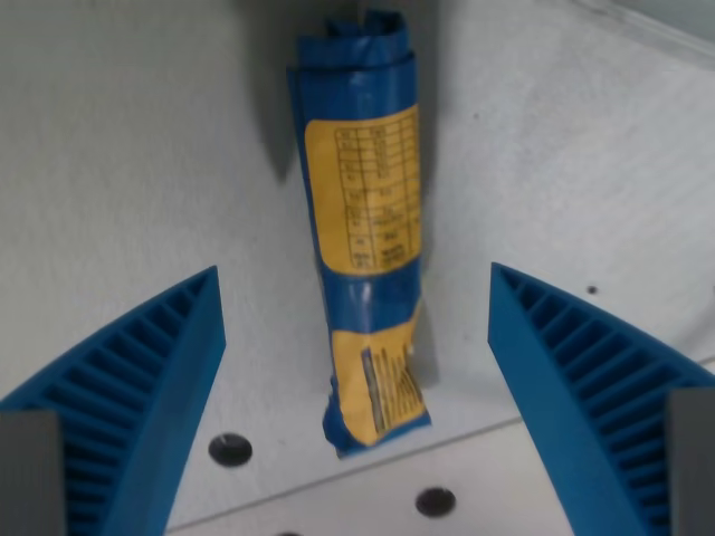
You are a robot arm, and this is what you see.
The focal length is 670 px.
What's the spatial distance between the spot at <253, 93> and the spot at <260, 231>?
Options: 4.8 cm | 9.1 cm | 2.6 cm
=> 4.8 cm
How far is the spot at <364, 200> located from the spot at <285, 94>?
Options: 2.6 cm | 4.7 cm
=> 4.7 cm
Which object, the spot at <58, 245> or the spot at <364, 200>, has more distance to the camera?
Options: the spot at <58, 245> | the spot at <364, 200>
=> the spot at <58, 245>
From this vantage point, how far off is the spot at <260, 231>?
Options: 50.3 cm | 24.0 cm
=> 24.0 cm
Quick check: how far is the spot at <210, 48> from the spot at <261, 162>?
Options: 3.9 cm | 1.3 cm | 2.3 cm
=> 3.9 cm
How far away does the spot at <210, 48> sit from the point where this was shot?
Options: 21.1 cm | 41.2 cm
=> 21.1 cm
depth of the spot at <285, 94>
Options: 10.4 cm | 21.8 cm
=> 21.8 cm
What depth would a depth sensor at the camera report for the spot at <253, 93>?
Options: 47.0 cm | 101.5 cm | 21.7 cm
=> 21.7 cm
